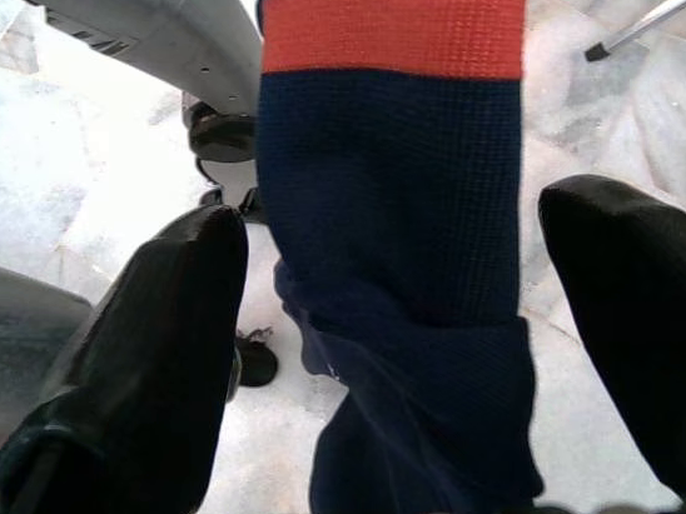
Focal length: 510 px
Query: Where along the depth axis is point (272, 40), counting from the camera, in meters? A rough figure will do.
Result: 0.09m or so.
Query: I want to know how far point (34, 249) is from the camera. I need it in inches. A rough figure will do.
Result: It's roughly 33in from the lens.
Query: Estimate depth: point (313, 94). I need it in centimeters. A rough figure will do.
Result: Somewhere near 9cm.
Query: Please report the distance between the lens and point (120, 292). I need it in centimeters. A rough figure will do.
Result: Roughly 7cm from the viewpoint.
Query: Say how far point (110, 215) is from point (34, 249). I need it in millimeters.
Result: My estimate is 135mm.
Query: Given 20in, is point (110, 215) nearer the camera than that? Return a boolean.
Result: False
